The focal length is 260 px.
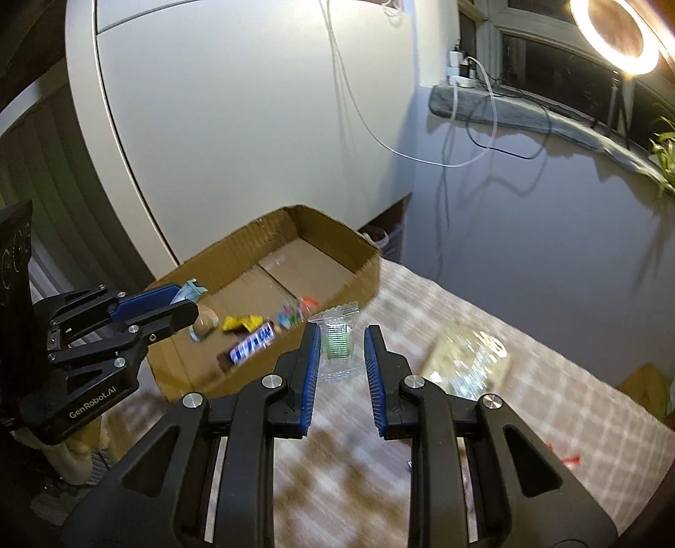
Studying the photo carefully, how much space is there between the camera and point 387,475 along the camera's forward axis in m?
0.162

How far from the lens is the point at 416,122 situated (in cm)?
57.8

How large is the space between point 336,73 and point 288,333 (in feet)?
1.371

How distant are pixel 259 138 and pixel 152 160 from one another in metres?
0.157

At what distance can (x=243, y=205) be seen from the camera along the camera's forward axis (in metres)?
0.370

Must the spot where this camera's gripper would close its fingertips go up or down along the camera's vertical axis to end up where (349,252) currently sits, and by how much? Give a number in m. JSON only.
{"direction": "up", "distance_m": 0.054}

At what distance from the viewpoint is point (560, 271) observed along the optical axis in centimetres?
48.2

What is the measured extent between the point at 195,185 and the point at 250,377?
252 mm

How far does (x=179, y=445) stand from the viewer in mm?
45

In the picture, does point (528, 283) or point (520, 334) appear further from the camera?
point (528, 283)

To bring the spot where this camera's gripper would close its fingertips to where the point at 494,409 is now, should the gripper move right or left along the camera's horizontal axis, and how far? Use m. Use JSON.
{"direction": "right", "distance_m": 0.046}

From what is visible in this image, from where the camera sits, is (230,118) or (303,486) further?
(230,118)

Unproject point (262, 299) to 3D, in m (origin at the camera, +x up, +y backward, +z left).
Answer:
(-0.041, -0.312, 0.096)

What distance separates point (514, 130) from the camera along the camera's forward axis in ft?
1.348

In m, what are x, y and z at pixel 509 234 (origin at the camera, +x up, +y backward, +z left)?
(0.083, -0.562, -0.438)

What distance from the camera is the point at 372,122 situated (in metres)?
0.477

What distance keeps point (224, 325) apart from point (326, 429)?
16.2 centimetres

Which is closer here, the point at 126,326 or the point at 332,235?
the point at 126,326

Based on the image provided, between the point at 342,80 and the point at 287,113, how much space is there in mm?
132

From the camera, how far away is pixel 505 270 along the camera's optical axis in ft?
2.035

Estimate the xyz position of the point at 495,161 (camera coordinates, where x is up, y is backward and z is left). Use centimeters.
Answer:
(24.5, -49.0, -36.5)

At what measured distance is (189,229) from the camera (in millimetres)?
317

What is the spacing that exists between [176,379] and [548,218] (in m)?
0.738

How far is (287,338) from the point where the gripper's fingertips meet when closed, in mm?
97

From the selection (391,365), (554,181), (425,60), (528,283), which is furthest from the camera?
(528,283)

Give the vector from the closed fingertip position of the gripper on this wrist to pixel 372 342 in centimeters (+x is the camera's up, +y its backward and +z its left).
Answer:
(0.5, 2.4, -1.3)

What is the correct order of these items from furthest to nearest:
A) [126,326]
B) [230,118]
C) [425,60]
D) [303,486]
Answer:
[425,60] > [230,118] > [303,486] > [126,326]
